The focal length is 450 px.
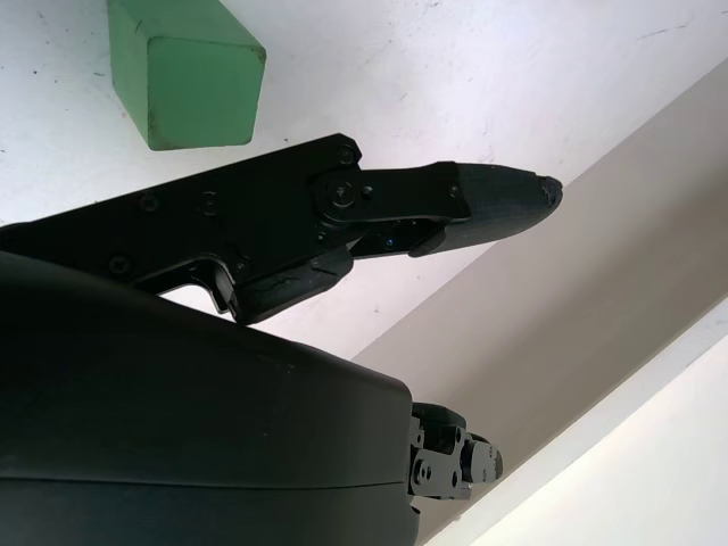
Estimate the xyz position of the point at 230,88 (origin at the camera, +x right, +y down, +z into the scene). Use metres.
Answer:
(-0.061, -0.079, 0.188)

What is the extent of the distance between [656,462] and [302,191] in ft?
2.83

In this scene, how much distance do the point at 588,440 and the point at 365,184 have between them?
2.125ft

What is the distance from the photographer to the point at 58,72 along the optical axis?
0.627 ft

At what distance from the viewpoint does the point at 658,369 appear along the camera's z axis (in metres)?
0.62

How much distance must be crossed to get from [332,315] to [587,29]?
38.6 centimetres

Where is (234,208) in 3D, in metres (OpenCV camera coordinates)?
(-0.026, -0.012, 0.082)

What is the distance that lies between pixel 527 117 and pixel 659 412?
511 mm

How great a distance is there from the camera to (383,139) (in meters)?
0.35

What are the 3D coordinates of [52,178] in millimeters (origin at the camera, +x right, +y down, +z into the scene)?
(-161, -48, 223)

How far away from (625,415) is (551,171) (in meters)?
0.35

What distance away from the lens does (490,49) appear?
347 mm

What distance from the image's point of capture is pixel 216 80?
18.2 centimetres

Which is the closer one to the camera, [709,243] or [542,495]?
[542,495]

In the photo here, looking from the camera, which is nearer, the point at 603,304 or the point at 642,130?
the point at 642,130

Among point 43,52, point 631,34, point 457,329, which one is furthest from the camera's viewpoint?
point 457,329

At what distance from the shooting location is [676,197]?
0.95 meters

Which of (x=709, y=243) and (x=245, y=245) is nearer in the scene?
(x=245, y=245)

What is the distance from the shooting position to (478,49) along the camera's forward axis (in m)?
0.34

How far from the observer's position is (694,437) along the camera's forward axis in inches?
29.23

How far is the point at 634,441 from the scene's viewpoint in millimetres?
689

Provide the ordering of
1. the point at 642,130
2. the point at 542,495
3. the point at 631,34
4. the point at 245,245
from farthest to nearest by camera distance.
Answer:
the point at 642,130 > the point at 542,495 > the point at 631,34 > the point at 245,245

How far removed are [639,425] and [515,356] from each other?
28.7 centimetres
